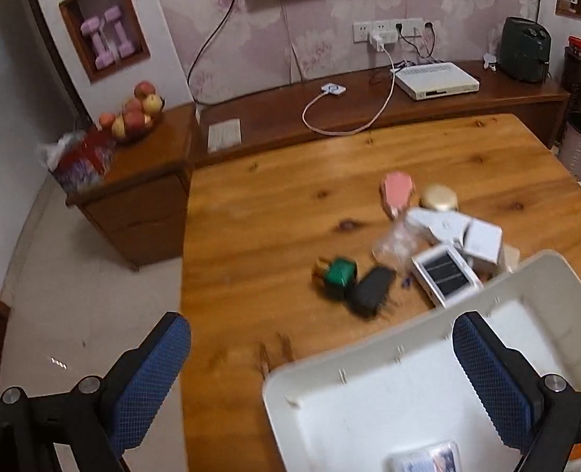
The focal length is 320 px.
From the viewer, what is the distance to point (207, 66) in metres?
1.181

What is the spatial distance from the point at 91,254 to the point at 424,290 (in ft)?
5.243

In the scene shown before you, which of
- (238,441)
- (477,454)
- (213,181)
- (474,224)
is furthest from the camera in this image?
(213,181)

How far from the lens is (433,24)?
1.126 meters

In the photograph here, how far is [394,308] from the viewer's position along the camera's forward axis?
1.111 ft

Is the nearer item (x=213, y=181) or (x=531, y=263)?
(x=531, y=263)

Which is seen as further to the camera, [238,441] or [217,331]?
[217,331]

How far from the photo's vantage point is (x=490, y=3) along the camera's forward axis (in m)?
1.022

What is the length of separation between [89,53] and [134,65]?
0.218 m

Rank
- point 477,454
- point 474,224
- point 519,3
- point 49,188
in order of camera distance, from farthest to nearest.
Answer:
point 49,188
point 519,3
point 474,224
point 477,454

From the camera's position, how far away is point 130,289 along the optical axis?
124.8 centimetres

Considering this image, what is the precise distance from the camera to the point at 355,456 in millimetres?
250

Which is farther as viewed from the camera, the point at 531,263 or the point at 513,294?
the point at 513,294

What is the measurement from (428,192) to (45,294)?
1.786m

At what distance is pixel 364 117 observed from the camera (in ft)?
3.473

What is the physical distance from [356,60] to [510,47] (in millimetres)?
751

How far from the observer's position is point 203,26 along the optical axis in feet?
3.404

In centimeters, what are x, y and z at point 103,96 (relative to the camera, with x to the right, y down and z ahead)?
(-76.5, -54.6, 105.6)

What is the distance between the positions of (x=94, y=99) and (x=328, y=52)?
1002mm

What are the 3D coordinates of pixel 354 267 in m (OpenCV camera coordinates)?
(0.069, 0.035, 0.344)

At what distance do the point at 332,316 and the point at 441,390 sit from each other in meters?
0.145

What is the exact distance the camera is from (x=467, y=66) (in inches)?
48.39

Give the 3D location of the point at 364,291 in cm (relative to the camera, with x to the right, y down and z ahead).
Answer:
(7.7, 5.9, 33.3)
